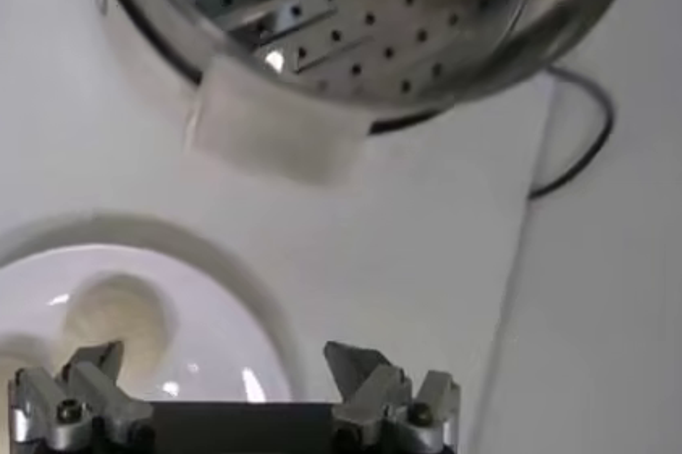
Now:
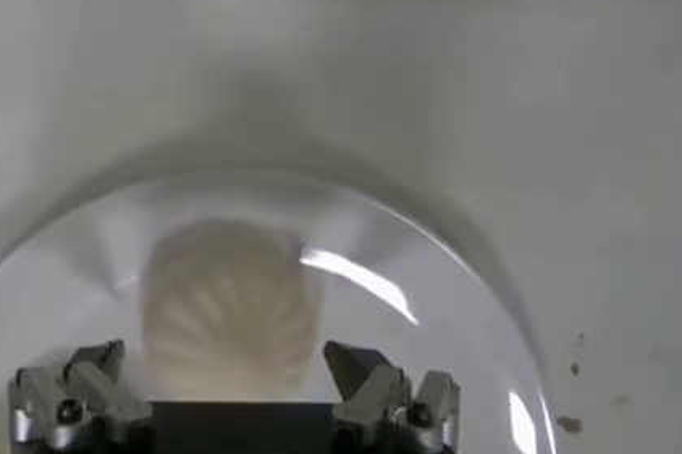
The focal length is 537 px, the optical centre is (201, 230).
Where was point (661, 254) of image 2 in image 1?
[385, 345]
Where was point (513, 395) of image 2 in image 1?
hidden
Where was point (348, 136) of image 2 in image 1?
[209, 240]
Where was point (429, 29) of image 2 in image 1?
[269, 186]
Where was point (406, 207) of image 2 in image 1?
[236, 289]
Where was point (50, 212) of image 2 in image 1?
[19, 252]
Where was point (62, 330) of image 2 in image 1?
[11, 325]
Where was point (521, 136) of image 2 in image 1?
[313, 259]
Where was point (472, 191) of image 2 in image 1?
[278, 287]
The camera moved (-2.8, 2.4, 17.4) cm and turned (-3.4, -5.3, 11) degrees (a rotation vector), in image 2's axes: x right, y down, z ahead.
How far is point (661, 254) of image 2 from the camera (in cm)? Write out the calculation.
In image 1: (385, 345)
Lens distortion: small
With the camera's turn undone = (385, 345) rotated by (3.4, 5.3, -11) degrees = (457, 273)
Disparity in x = 457 − 661 = -204 px
Pixels from centre = 457 − 201 = 256 px
Depth = (focal length × move right − pixels from centre × move ahead) ÷ disparity = (537 × (-2.8) − 256 × 17.4) ÷ (-204) = (-1503.6 − 4454.4) ÷ (-204) = -5958 ÷ (-204) = 29.2 cm
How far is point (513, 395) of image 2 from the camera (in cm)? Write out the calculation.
In image 1: hidden, so can't triangulate
Depth ≈ 26.6 cm
